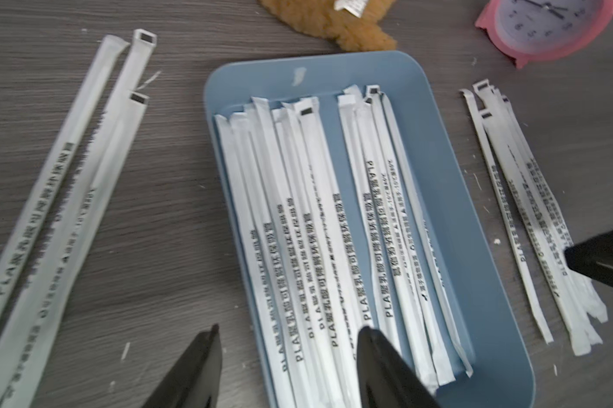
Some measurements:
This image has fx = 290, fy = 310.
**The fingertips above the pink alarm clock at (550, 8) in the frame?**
no

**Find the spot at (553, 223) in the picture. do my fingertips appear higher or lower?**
lower

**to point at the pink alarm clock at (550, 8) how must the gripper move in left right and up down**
right 28.5 cm, then up 10.6 cm

